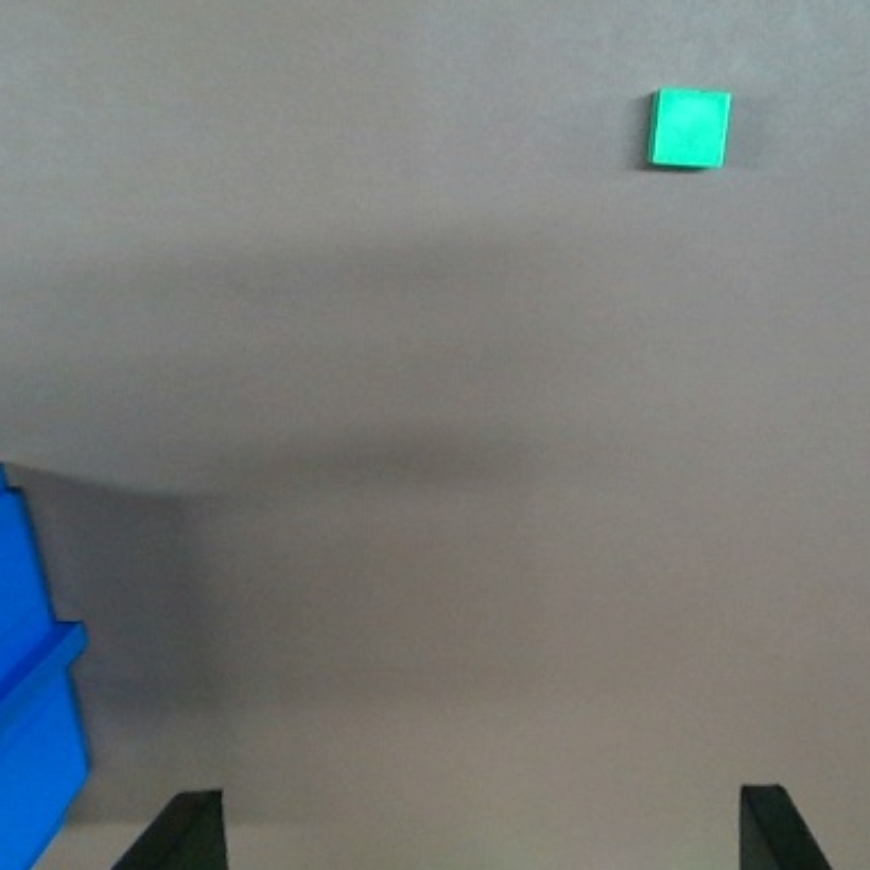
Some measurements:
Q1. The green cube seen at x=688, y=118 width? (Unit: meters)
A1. about 0.04 m

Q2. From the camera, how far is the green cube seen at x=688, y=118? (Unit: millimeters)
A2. about 432 mm

